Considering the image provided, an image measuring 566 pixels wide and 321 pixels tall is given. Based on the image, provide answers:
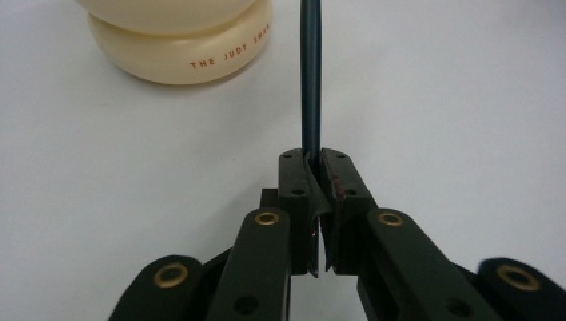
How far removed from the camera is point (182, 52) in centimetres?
14.3

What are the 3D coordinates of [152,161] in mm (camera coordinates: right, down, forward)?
(-64, 0, 141)

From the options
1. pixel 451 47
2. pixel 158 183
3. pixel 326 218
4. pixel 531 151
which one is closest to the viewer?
pixel 326 218

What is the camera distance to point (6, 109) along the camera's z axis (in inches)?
6.01

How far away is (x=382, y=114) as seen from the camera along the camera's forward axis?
0.543 ft

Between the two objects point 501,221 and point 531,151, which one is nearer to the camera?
point 501,221

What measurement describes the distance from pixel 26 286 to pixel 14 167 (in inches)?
2.31

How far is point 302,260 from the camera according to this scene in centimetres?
7.5

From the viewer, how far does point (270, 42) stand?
0.191 m

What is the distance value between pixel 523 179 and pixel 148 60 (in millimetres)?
202

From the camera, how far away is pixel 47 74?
167mm

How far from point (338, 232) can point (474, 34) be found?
21.5cm

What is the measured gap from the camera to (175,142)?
14.8 centimetres

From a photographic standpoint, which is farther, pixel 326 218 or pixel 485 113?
pixel 485 113

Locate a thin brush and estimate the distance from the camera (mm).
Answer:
[310, 80], 88 mm

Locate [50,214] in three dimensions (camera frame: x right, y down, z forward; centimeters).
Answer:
(-10.1, 2.3, 12.5)

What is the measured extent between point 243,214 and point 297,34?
0.132 metres

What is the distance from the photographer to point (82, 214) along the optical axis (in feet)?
0.412
